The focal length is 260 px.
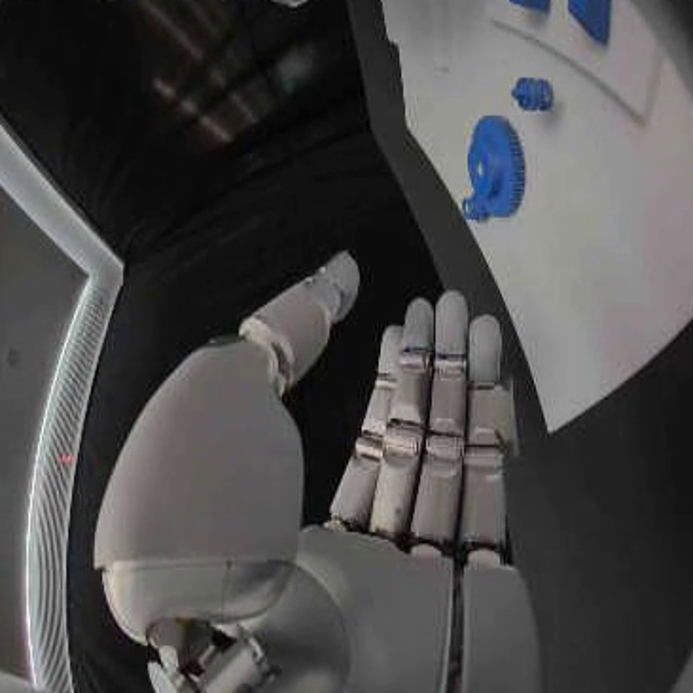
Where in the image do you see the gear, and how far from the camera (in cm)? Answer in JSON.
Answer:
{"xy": [493, 161], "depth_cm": 15.2}

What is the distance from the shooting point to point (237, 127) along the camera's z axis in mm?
1022

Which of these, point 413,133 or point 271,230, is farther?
point 271,230

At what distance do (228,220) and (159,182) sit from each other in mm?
524

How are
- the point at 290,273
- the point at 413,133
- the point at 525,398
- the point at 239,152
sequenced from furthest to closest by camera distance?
the point at 239,152 > the point at 290,273 > the point at 413,133 > the point at 525,398

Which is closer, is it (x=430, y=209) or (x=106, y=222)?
(x=430, y=209)

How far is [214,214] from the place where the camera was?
3.711 feet

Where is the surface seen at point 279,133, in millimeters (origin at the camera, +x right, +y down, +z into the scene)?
(-306, -857, 1100)

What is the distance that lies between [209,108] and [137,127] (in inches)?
14.39

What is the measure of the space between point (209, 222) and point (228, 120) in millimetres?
419

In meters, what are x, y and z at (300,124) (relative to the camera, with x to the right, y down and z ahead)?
(-0.201, -0.881, 1.087)

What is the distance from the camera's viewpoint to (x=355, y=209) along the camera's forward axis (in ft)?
3.043

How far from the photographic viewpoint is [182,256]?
1086 millimetres

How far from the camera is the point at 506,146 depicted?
0.444 feet

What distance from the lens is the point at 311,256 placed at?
89.0cm

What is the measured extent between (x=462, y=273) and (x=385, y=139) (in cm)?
36.4

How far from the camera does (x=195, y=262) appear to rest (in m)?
1.040

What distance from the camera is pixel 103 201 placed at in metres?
0.993
